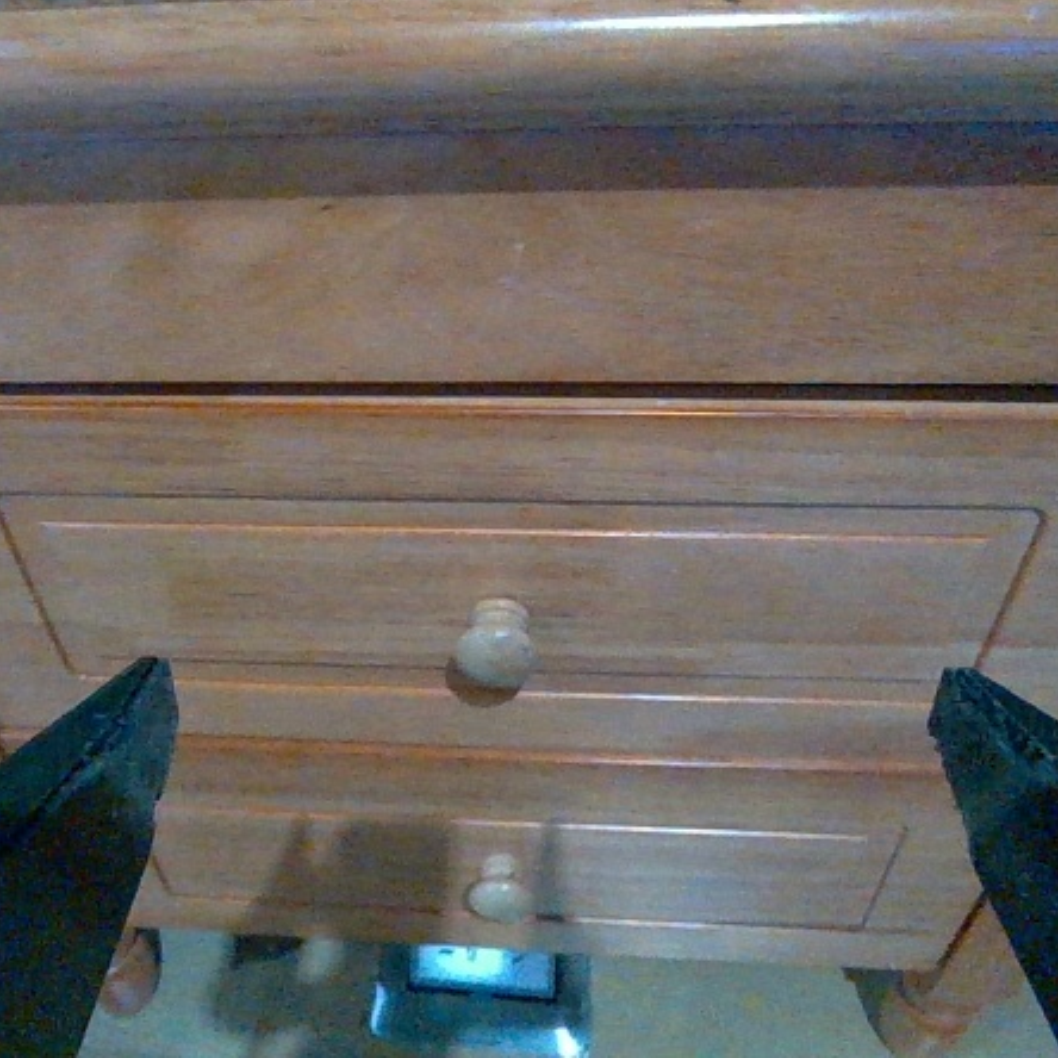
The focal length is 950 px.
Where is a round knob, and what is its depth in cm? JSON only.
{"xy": [496, 654], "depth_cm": 27.2}
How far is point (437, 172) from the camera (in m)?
0.201
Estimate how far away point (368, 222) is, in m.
0.210
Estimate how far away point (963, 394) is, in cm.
23.2
